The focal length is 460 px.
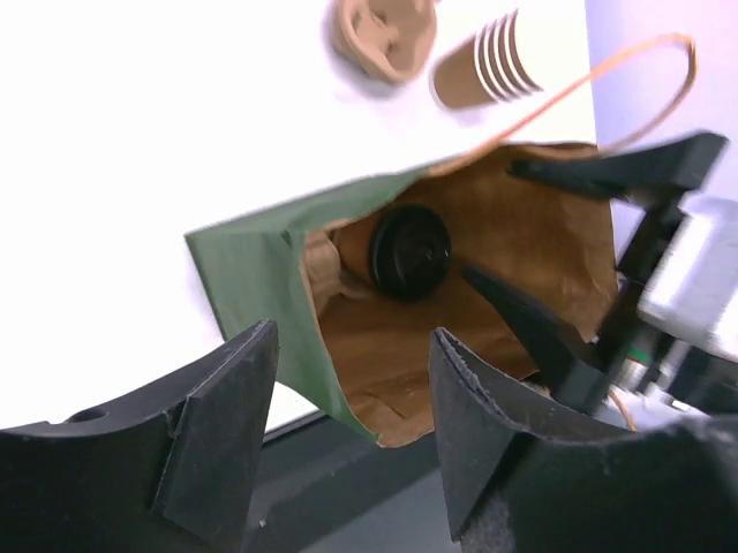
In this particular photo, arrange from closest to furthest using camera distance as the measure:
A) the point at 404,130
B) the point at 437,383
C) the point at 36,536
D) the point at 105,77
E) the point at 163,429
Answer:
the point at 36,536, the point at 163,429, the point at 437,383, the point at 105,77, the point at 404,130

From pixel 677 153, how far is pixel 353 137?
36.6cm

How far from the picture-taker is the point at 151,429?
66 mm

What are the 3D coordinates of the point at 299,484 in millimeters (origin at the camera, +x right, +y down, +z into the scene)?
(-73, 221, 492)

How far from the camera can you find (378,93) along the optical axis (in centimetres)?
51.3

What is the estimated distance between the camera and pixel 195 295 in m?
0.420

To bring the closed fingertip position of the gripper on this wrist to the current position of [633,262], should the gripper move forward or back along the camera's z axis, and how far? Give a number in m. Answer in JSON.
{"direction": "forward", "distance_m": 0.076}

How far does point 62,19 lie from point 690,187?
17.27 inches

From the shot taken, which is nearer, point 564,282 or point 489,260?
point 564,282

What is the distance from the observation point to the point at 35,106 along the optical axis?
346 mm

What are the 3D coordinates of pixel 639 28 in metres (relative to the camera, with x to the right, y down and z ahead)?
(0.427, -0.397, 0.701)

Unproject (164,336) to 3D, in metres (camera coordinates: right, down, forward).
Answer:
(-0.183, 0.050, 0.408)

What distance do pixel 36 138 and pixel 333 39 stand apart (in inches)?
11.32

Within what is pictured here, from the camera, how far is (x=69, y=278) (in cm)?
36.6

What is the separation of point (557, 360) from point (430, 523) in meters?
0.485

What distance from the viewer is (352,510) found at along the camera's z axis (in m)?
0.533

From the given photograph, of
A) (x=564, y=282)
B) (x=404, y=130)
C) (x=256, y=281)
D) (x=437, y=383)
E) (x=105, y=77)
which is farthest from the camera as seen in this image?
(x=404, y=130)

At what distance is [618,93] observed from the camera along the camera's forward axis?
0.749 m

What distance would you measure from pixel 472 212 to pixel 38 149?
13.83 inches

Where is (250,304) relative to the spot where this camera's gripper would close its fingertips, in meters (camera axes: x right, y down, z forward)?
(-0.067, -0.003, 0.133)

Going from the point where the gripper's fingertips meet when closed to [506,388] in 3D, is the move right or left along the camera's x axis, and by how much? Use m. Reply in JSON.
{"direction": "right", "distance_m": 0.033}

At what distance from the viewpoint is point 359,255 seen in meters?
0.408

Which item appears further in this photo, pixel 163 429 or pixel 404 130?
pixel 404 130

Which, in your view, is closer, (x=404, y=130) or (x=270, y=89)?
(x=270, y=89)

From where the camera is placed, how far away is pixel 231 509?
104 millimetres

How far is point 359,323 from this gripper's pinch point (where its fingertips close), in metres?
0.257

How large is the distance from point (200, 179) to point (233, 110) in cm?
7.5
